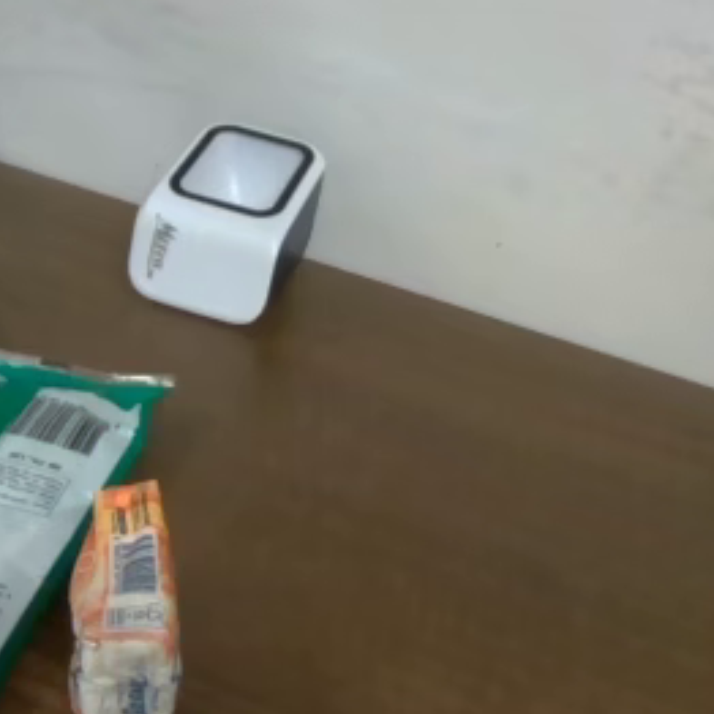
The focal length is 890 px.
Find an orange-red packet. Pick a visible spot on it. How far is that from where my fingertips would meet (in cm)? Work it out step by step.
Where the fingertips would meet: pixel (371, 692), depth ≈ 9.5 cm
Orange-red packet: pixel (123, 682), depth ≈ 26.1 cm
Forward = object depth − fingertip depth = 26.1 − 9.5 = 16.6 cm
Right of the fingertips ≈ -7.4 cm
Down from the fingertips ≈ 5.9 cm
Straight-line distance = √(forward² + right² + down²) = √(16.6² + (-7.4)² + 5.9²) = 19.1 cm
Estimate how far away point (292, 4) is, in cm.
59.4
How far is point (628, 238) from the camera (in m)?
0.595
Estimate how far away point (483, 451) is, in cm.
48.2
